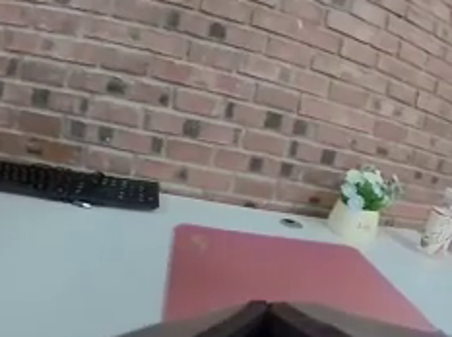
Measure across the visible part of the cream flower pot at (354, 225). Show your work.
True size ≈ 12.3 cm
Edge pixels: (328, 217), (375, 231)
Size in the image = √((375 − 328)² + (231 − 217)²) = 49 px
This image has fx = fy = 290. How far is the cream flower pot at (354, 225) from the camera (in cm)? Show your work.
Depth = focal length × true size / size in the image = 290 × 12.3 / 49 = 72.8 cm
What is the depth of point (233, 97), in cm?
68.5
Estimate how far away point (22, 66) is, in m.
0.531
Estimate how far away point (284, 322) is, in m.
0.092
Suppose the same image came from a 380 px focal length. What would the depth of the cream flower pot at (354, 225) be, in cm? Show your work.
Depth = focal length × true size / size in the image = 380 × 12.3 / 49 = 95.4 cm
